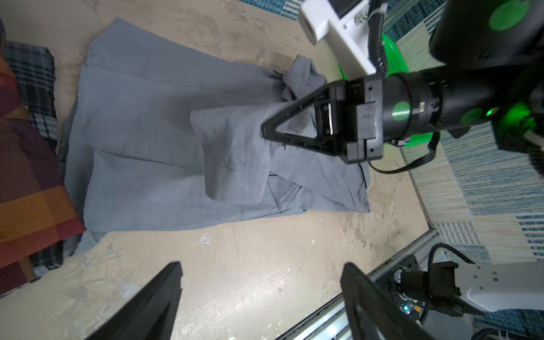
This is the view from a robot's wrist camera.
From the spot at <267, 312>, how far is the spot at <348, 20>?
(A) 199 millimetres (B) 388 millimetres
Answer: B
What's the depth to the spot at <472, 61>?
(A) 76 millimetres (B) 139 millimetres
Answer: B
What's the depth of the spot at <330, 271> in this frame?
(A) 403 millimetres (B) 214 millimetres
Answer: A
